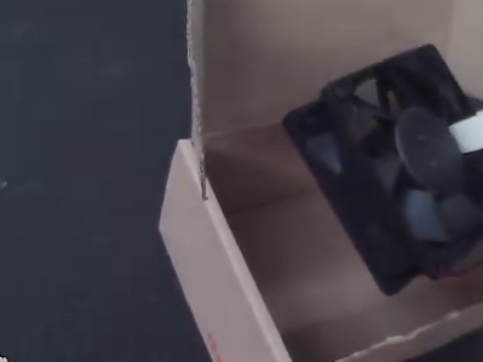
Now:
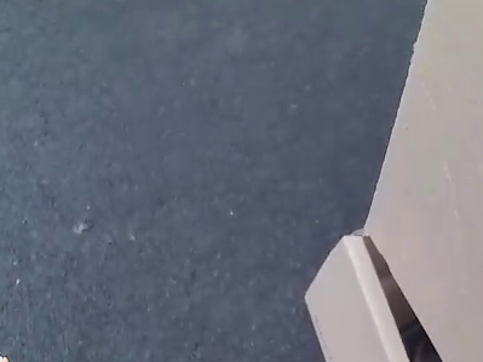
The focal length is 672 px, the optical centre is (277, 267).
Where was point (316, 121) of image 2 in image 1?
[170, 121]
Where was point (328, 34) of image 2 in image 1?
[181, 65]
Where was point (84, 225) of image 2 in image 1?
[7, 185]
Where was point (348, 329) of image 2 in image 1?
[186, 221]
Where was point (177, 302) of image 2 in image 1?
[71, 234]
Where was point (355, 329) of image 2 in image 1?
[190, 214]
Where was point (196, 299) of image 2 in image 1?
[84, 232]
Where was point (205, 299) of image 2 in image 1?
[90, 232]
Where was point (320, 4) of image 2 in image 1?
[176, 45]
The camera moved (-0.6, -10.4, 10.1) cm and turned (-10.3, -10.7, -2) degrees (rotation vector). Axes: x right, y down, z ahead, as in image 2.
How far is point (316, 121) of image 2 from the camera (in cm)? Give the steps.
Match in image 1: (170, 121)
Lens distortion: too large to triangulate
Depth: about 30.5 cm
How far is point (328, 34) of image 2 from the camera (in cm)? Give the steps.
Match in image 1: (181, 65)
Lens distortion: too large to triangulate
Depth: about 32.0 cm
